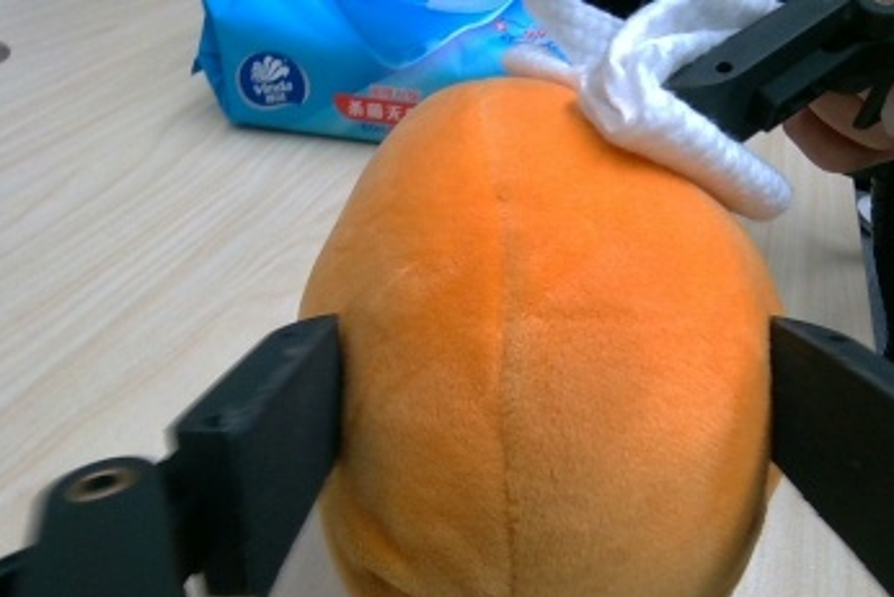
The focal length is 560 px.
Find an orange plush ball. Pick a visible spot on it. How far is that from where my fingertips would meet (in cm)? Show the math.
Where the fingertips would meet: pixel (549, 347), depth ≈ 11.4 cm
Orange plush ball: pixel (541, 277), depth ≈ 7.4 cm
Ahead = object depth - fingertip depth = 7.4 - 11.4 = -4.0 cm
Right of the fingertips ≈ -0.4 cm
Down from the fingertips ≈ -1.2 cm
Straight-line distance = √(ahead² + right² + down²) = √((-4.0)² + (-0.4)² + (-1.2)²) = 4.2 cm
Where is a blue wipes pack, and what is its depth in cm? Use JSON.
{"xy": [324, 68], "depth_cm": 27.6}
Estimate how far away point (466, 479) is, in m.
0.072
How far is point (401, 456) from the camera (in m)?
0.076
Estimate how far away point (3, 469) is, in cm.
16.9
